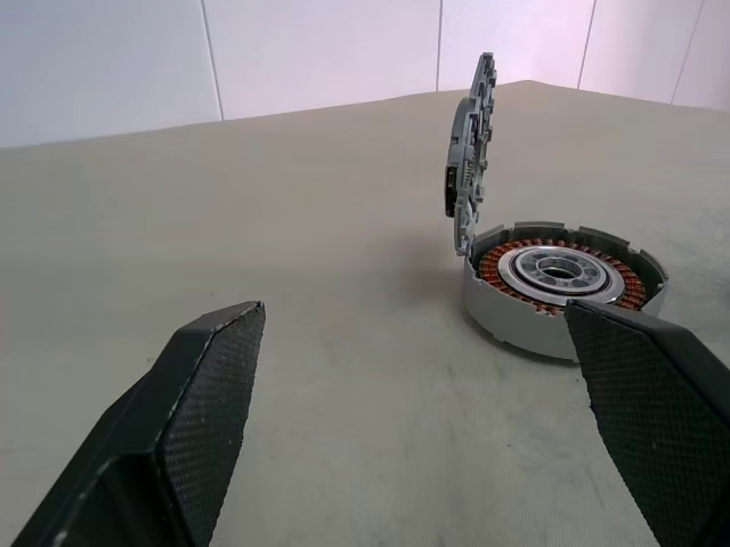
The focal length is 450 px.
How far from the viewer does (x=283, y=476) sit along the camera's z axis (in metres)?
0.149

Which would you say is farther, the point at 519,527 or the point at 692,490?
the point at 519,527

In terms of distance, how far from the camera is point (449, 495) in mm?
144

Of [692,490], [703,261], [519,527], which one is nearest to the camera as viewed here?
[692,490]

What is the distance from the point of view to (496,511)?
13.9 centimetres

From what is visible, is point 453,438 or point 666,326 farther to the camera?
point 453,438

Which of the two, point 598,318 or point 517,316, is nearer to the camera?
point 598,318

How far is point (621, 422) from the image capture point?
0.080 m

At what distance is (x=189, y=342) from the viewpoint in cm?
7.2

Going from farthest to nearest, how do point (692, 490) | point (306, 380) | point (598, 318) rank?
point (306, 380), point (598, 318), point (692, 490)

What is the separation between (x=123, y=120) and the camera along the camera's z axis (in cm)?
51.8

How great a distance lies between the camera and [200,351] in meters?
0.070

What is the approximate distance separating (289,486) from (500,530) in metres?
0.067

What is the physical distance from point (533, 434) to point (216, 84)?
0.553 m

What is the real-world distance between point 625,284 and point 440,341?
0.281 feet

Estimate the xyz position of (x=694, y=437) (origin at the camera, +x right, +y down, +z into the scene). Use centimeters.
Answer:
(4.6, 2.2, 6.3)

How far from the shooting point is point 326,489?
14.6cm

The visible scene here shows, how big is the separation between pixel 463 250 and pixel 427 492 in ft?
0.339

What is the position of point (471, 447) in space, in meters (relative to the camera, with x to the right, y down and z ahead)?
(0.037, 0.060, 0.159)

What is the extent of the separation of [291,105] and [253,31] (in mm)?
102

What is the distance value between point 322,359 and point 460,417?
0.063 m

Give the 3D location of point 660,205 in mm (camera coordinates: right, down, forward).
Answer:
(220, -55, 335)

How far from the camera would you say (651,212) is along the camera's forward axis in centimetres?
32.4
